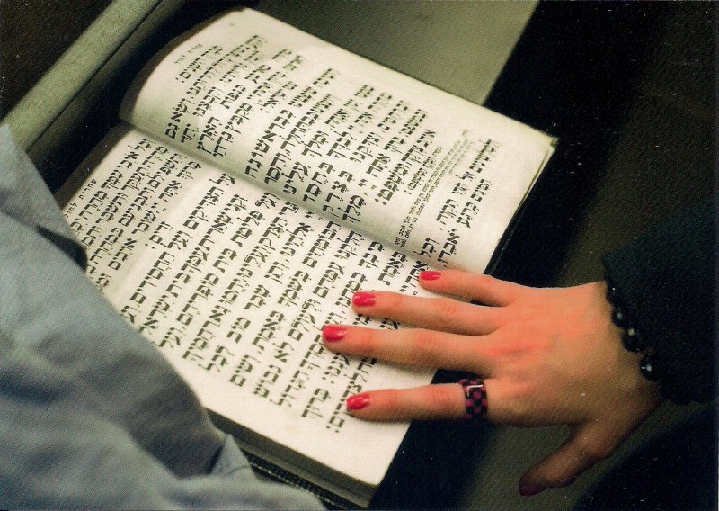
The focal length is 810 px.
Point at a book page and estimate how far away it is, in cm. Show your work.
Pixel: (341, 135)
Opposite edges: (155, 67), (521, 200)
Apparent size = √((521 - 155)² + (200 - 67)²) = 389 px
Actual size ≈ 20.9 cm
Depth = focal length · actual size / apparent size = 810 · 20.9 / 389 = 43.5 cm
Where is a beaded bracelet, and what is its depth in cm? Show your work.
Pixel: (631, 335)
Opposite edges: (605, 277), (655, 381)
Apparent size = √((655 - 605)² + (381 - 277)²) = 115 px
Actual size ≈ 5.7 cm
Depth = focal length · actual size / apparent size = 810 · 5.7 / 115 = 40.1 cm
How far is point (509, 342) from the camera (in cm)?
41.2
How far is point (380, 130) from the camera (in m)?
0.44
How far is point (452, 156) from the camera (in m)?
0.44
